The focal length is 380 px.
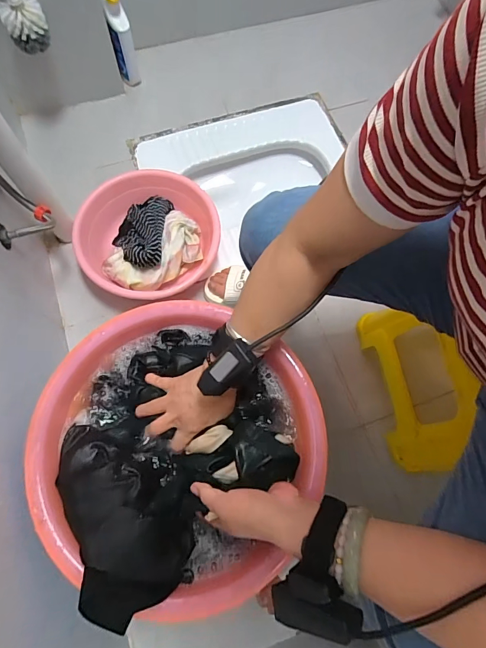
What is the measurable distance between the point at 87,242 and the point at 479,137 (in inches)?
29.63

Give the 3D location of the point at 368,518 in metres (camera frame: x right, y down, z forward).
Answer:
(0.108, 0.168, 0.340)

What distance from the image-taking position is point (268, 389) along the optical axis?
1.698 feet

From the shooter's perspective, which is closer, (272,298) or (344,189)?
(344,189)

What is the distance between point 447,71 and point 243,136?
2.842ft

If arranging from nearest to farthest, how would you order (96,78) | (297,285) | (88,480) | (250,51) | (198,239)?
1. (297,285)
2. (88,480)
3. (198,239)
4. (96,78)
5. (250,51)

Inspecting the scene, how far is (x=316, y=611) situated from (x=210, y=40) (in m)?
1.308

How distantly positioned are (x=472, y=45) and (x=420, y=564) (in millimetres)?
342

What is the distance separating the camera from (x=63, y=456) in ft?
1.480

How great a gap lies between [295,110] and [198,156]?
11.69 inches

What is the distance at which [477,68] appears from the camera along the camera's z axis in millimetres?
179

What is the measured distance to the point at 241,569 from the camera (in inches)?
17.38

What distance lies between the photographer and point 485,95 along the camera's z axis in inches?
7.21

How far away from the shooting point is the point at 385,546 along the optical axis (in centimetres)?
31.8

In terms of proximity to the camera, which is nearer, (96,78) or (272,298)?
(272,298)

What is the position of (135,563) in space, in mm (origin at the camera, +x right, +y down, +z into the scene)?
(-114, 250, 410)

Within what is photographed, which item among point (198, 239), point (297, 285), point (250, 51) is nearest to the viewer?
point (297, 285)

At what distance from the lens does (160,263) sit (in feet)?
2.592

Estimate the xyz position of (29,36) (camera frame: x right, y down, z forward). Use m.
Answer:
(-0.427, -0.575, 0.723)

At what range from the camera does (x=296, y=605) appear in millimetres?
326

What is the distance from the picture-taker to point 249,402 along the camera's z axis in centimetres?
51.3

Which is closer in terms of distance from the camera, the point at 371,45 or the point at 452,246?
the point at 452,246

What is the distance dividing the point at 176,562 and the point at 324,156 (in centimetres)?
96.8
